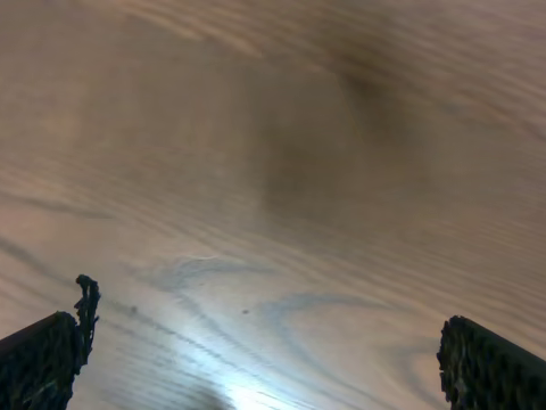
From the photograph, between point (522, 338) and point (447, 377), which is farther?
point (522, 338)

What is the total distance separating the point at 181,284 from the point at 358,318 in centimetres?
15.3

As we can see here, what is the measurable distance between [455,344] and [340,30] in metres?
0.32

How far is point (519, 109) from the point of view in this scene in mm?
334

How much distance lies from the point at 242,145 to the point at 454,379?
0.879ft

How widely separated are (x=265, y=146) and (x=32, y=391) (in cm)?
27.2

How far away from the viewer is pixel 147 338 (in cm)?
31.0

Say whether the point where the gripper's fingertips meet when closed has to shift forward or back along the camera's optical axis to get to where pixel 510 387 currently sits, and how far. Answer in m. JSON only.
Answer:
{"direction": "back", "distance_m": 0.024}

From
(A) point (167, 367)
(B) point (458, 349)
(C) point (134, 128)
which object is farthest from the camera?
(C) point (134, 128)

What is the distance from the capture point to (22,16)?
345 mm

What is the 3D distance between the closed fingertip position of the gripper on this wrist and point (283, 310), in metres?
0.23

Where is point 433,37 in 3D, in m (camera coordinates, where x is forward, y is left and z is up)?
(0.342, -0.148, 0.155)

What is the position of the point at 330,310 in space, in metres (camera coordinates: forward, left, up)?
(0.313, -0.048, -0.089)

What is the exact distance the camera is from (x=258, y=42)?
0.34 m

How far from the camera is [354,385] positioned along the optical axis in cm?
30.5

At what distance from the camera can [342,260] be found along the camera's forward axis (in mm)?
318

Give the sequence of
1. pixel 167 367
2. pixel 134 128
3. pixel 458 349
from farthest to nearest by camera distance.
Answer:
pixel 134 128 > pixel 167 367 > pixel 458 349

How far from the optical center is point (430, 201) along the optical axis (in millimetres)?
324

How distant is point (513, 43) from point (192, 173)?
31.6cm

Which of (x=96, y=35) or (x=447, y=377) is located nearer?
(x=447, y=377)

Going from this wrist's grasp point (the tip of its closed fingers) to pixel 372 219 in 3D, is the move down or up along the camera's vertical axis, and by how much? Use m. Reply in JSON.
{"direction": "up", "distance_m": 0.022}

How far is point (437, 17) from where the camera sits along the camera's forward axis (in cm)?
34.5

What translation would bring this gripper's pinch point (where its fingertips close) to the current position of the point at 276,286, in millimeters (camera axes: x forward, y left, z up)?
(220, -6, -35)

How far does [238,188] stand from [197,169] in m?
0.04

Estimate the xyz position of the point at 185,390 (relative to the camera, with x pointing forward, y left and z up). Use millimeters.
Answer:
(306, 73, -155)

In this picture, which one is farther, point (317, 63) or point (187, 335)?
point (317, 63)

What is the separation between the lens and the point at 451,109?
0.33m
